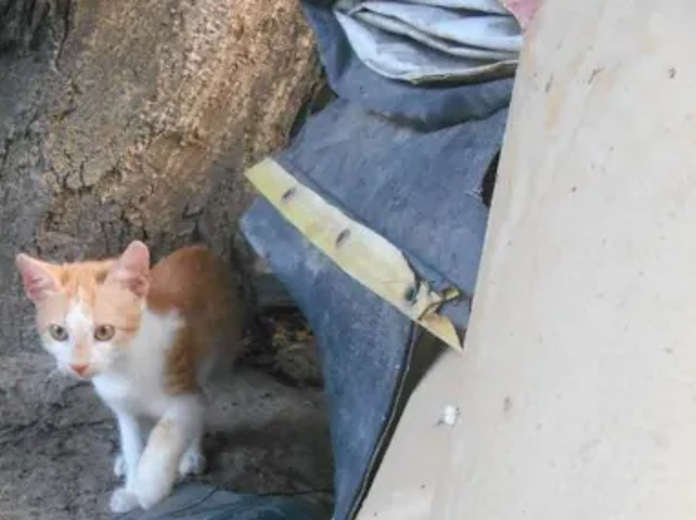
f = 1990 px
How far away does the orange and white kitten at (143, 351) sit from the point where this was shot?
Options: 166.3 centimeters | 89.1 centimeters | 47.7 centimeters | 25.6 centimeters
166.3 centimeters
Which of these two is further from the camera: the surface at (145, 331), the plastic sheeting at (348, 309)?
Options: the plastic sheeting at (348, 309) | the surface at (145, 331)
the surface at (145, 331)
